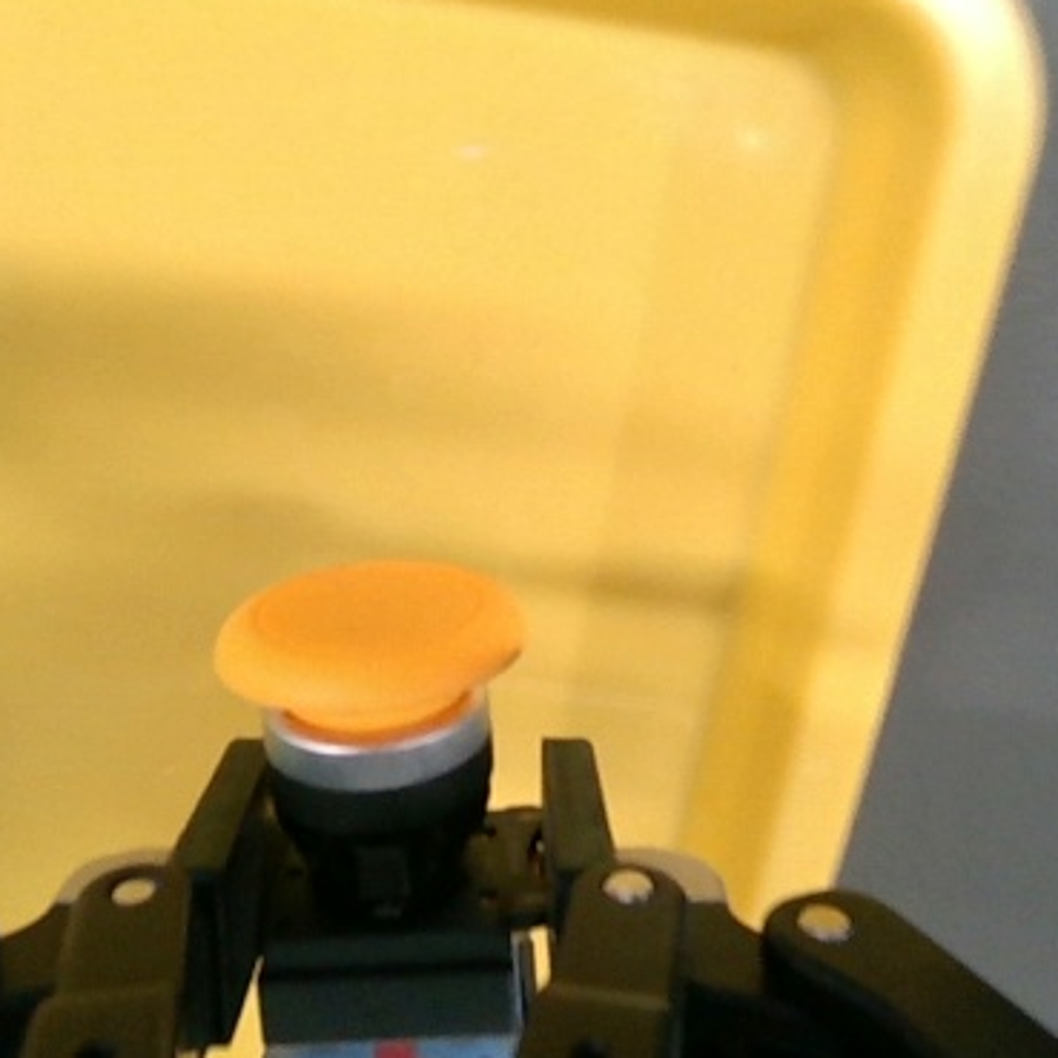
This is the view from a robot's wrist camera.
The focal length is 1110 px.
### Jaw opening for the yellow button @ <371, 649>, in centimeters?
3.8 cm

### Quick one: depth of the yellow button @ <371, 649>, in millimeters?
137 mm

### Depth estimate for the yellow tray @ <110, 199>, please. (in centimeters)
21.5 cm

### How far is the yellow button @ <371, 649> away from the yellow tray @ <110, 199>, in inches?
4.7 in

